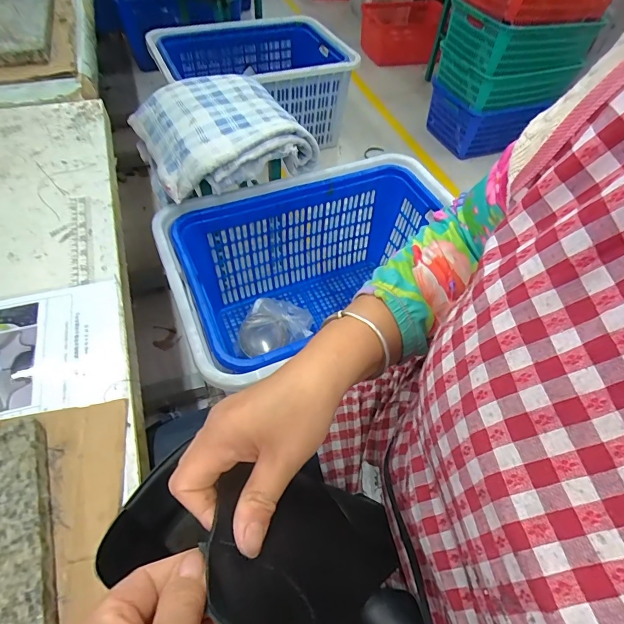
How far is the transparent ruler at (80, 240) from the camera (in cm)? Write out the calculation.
Edges: (79, 197), (81, 284)
True size ~ 10.8 cm
Apparent size = sqrt((81 - 79)**2 + (284 - 197)**2) = 87 px
Focal length ~ 390 px
Depth = focal length * true size / apparent size = 390 * 10.8 / 87 = 48.4 cm
